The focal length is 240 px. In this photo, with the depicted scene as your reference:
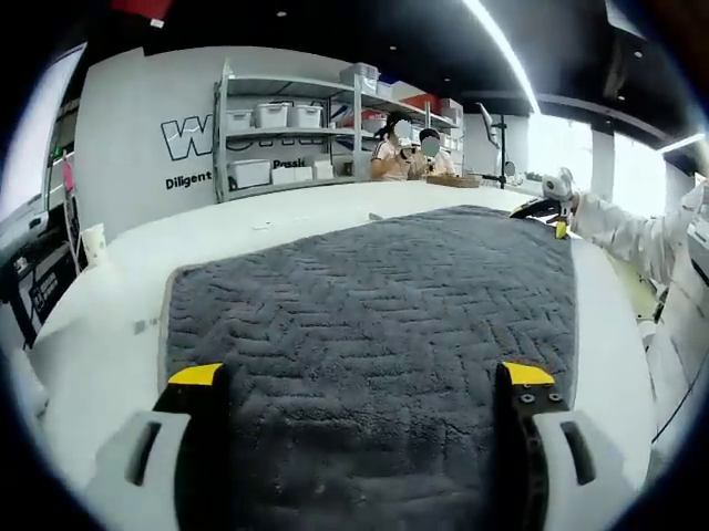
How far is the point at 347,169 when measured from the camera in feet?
9.67

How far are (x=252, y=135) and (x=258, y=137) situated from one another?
0.41m

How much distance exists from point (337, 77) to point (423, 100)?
229.8cm

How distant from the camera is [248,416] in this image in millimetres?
83

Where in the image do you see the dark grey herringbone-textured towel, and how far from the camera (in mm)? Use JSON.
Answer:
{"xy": [377, 332], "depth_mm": 144}

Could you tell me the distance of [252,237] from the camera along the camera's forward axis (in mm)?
347

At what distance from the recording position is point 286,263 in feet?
0.79

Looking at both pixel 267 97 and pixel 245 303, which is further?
pixel 267 97

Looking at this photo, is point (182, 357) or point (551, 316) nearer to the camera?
point (182, 357)

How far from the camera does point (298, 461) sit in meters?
0.07

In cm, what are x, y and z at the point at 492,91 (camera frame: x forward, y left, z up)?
(325.8, -277.8, 364.3)

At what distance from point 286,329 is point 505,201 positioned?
3.280 feet

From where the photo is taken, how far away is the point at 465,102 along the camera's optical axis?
4134 millimetres

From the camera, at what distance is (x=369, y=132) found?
282.1 centimetres

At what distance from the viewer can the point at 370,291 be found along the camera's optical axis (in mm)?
190

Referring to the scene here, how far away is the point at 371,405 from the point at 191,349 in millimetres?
118

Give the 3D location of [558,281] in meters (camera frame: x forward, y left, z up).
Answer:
(0.192, -0.225, -0.017)

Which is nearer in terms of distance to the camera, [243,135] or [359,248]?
[359,248]
